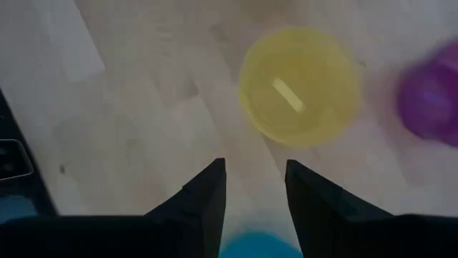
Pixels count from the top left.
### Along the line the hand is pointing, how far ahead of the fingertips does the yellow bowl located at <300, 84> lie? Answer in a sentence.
Along the tool axis, the yellow bowl located at <300, 84> sits beyond the tool tip by 17.4 centimeters.

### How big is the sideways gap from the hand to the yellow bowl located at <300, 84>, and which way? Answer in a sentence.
I need to move sideways to line up with the yellow bowl located at <300, 84>, and the move is 7.1 centimeters to the right.

